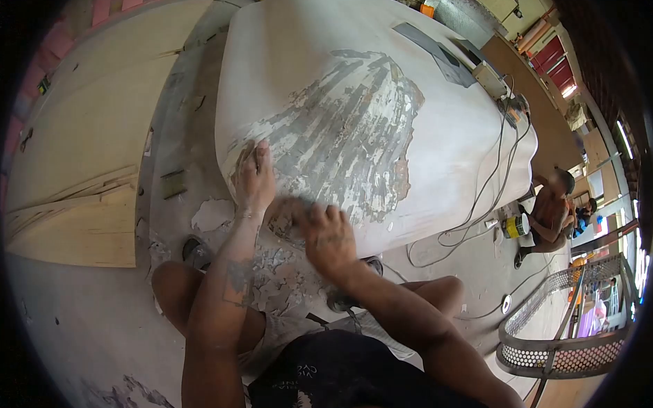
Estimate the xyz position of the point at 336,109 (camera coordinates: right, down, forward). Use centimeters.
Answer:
(2.0, -18.5, 38.9)

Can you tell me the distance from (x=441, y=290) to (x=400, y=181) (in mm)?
304

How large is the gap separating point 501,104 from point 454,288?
2.400 ft

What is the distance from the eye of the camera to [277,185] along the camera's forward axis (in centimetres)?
43.5

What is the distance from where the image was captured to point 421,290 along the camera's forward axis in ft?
1.599

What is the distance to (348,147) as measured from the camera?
0.433 meters

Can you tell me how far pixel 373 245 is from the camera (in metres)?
0.499

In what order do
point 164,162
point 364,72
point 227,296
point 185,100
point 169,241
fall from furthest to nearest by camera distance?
point 185,100
point 164,162
point 169,241
point 364,72
point 227,296

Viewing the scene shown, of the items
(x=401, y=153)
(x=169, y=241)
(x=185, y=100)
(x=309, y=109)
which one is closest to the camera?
(x=309, y=109)

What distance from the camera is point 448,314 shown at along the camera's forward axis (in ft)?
1.410

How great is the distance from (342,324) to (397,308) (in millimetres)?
254

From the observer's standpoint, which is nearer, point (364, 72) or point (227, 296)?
point (227, 296)

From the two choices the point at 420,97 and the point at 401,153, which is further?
the point at 401,153

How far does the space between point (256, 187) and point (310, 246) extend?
0.434 ft

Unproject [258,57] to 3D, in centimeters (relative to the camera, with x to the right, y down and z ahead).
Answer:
(-20.0, -42.4, 48.9)

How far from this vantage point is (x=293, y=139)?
0.444 m

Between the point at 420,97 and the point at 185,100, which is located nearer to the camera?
the point at 420,97

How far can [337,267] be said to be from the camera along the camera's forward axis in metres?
0.328

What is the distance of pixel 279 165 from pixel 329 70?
223mm

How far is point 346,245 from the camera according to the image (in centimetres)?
34.8

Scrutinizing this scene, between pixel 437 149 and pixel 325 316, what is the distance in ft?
2.261

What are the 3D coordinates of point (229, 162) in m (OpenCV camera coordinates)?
(-0.228, -0.097, 0.458)

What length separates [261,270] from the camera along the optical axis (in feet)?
2.405
